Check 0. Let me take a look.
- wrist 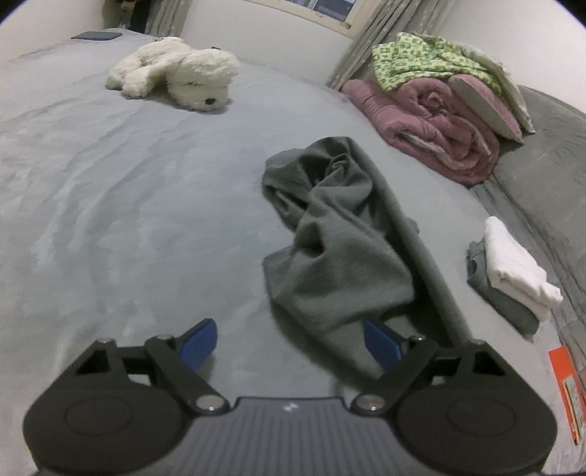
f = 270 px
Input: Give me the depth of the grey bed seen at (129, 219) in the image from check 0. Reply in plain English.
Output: The estimated depth of the grey bed seen at (129, 219) in the image from check 0 from the camera is 20.5 centimetres.
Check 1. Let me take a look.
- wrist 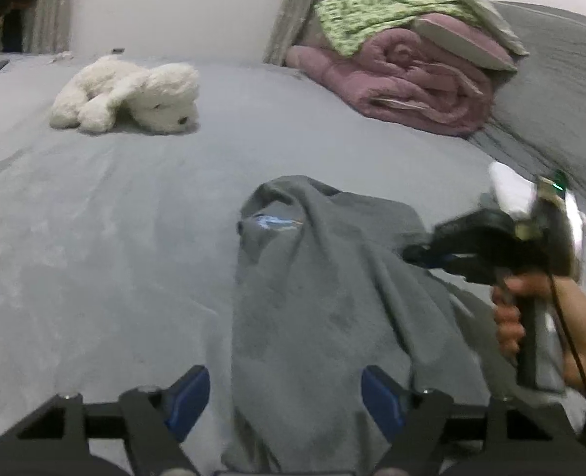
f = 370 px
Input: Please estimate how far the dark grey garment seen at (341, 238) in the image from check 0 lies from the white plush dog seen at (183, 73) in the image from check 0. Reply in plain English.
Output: The distance of the dark grey garment seen at (341, 238) in the image from check 0 from the white plush dog seen at (183, 73) in the image from check 0 is about 40.8 centimetres.
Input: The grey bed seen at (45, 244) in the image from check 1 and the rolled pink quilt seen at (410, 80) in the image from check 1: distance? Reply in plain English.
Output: Going straight from the grey bed seen at (45, 244) in the image from check 1 to the rolled pink quilt seen at (410, 80) in the image from check 1 covers 105.1 centimetres.
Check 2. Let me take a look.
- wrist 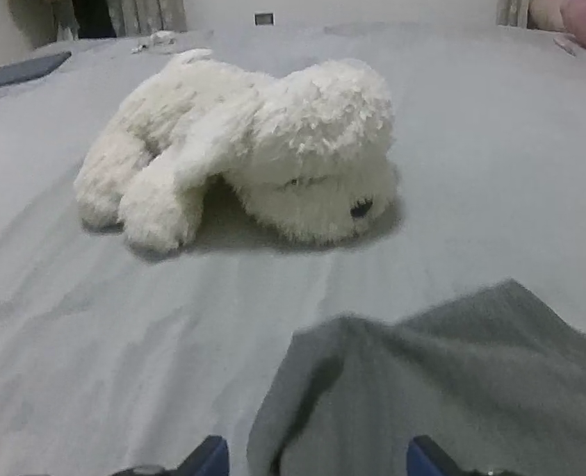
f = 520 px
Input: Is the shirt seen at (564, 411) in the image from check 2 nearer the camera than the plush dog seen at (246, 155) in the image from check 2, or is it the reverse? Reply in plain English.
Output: Of the shirt seen at (564, 411) in the image from check 2 and the plush dog seen at (246, 155) in the image from check 2, the one in front from the camera's view is the shirt.
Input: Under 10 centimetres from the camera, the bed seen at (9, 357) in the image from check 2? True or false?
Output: false
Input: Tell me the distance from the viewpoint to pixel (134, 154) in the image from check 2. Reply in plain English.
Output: The image puts pixel (134, 154) in the image from check 2 at a depth of 43.3 centimetres.
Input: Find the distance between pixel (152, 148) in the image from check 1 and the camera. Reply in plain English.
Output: By my estimate, pixel (152, 148) in the image from check 1 is 50.7 centimetres from the camera.
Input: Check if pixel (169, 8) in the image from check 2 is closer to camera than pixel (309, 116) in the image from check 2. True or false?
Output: false
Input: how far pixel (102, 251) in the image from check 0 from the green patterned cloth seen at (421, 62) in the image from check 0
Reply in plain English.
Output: The estimated distance from the green patterned cloth seen at (421, 62) in the image from check 0 to pixel (102, 251) in the image from check 0 is 108.3 centimetres.
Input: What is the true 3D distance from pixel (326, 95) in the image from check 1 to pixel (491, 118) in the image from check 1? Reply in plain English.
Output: The actual distance between pixel (326, 95) in the image from check 1 and pixel (491, 118) in the image from check 1 is close to 58.4 centimetres.
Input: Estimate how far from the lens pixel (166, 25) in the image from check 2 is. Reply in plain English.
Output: Pixel (166, 25) in the image from check 2 has a depth from the camera of 216.1 centimetres.
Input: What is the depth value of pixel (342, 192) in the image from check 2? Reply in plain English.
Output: Seen from the camera, pixel (342, 192) in the image from check 2 lies at a depth of 35.9 centimetres.
